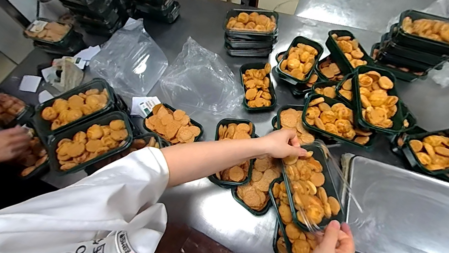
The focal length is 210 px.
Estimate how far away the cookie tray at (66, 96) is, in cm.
56.8
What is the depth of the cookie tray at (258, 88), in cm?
74.8
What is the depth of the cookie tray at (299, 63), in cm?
73.1
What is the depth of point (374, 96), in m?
0.527
